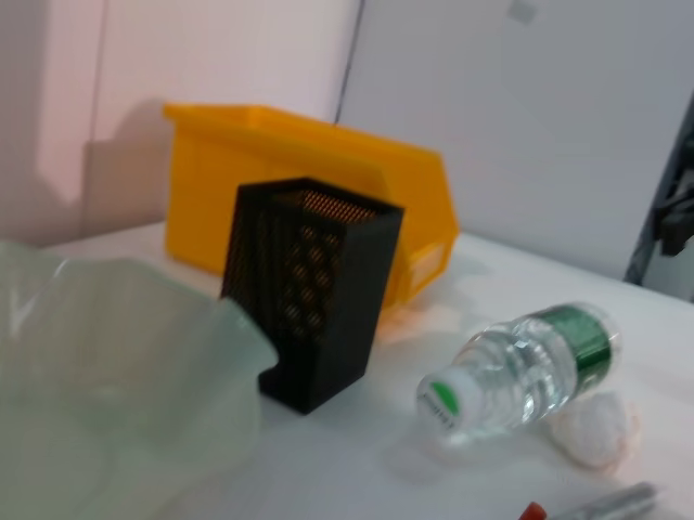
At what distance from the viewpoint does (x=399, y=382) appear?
41.9 cm

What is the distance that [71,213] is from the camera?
553mm

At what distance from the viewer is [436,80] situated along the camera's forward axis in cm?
82.1

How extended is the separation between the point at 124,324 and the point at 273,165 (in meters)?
0.171

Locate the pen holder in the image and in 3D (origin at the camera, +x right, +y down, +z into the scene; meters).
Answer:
[316, 294], at (-0.012, 0.016, 0.343)

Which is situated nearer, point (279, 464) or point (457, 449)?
point (279, 464)

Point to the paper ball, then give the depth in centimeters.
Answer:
(595, 426), 36.5 centimeters

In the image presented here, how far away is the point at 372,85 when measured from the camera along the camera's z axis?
2.802ft

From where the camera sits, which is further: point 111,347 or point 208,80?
point 208,80

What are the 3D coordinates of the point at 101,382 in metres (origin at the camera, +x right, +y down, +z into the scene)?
(-0.122, 0.062, 0.341)

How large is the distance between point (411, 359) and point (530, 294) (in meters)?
0.242

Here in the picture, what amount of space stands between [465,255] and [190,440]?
49.8cm

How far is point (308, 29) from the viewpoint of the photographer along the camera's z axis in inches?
29.84

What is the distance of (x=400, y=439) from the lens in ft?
1.173

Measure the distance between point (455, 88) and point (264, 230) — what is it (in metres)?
0.535

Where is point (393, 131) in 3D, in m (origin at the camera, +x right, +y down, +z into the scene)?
(0.069, -0.171, 0.856)

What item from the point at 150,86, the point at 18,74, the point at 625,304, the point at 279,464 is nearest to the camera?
the point at 279,464

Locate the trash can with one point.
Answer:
(303, 171)

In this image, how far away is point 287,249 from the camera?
346 mm

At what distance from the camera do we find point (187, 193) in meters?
0.514
